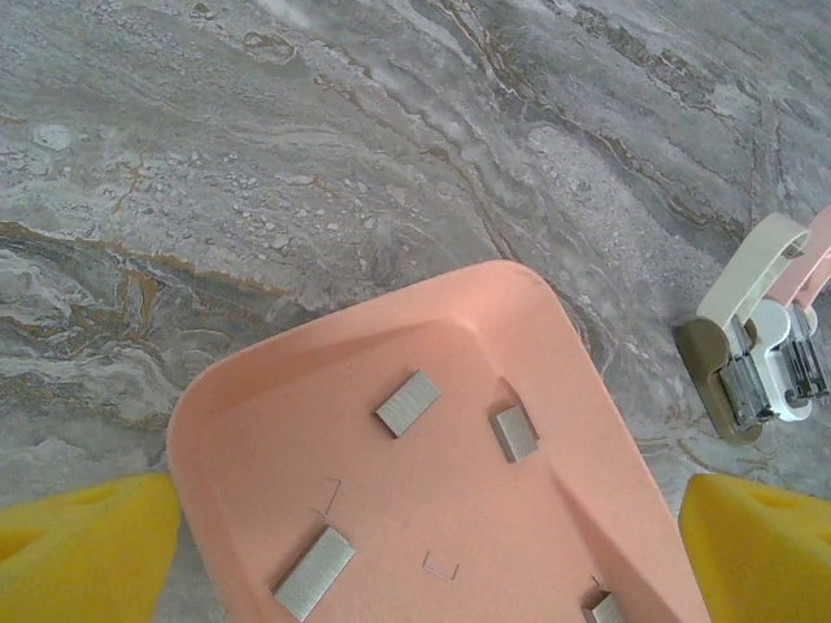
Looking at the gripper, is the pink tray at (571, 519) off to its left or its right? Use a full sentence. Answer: From the hand's current position, the pink tray at (571, 519) is to the right.
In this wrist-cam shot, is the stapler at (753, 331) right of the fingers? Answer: yep
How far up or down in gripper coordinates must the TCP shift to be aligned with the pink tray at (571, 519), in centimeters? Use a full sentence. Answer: The gripper's vertical error to the pink tray at (571, 519), expressed in its own frame, is 9.0 centimeters down.
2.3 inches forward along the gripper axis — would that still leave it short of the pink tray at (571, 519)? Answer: yep
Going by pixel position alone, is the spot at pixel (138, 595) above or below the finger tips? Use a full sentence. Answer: In the shot, the spot at pixel (138, 595) is below the finger tips.
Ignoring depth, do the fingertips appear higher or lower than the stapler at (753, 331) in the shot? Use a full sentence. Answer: The fingertips are lower in the shot.
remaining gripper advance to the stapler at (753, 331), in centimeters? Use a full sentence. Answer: The approach depth from the fingertips to the stapler at (753, 331) is about 15.5 centimeters.
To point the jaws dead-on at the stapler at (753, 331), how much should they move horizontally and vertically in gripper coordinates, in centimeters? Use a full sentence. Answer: The sideways and vertical offset from the gripper's axis to the stapler at (753, 331) is 16.1 centimeters right and 4.5 centimeters down.
